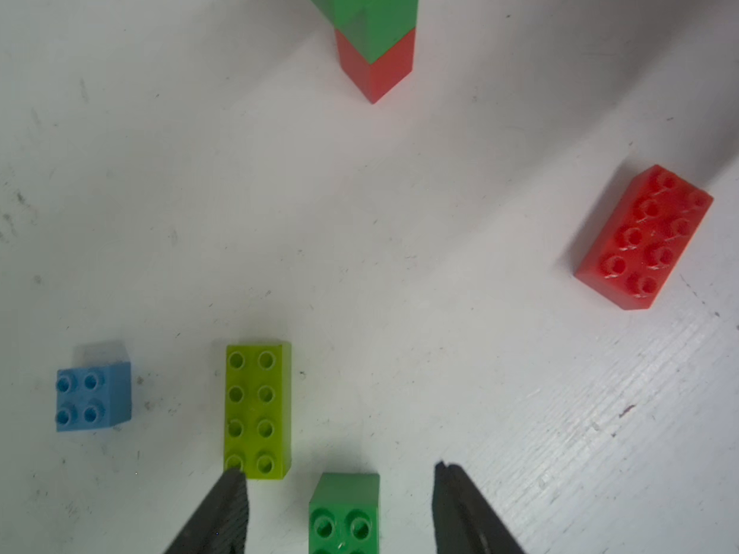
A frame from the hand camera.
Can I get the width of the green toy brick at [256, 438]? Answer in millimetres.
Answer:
I'd put it at 34 mm.
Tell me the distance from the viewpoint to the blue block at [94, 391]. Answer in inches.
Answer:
Roughly 8.4 in.
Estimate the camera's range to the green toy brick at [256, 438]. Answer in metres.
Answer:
Close to 0.204 m.
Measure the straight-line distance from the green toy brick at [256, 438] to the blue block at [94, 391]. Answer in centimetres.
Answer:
The distance is about 9.2 cm.
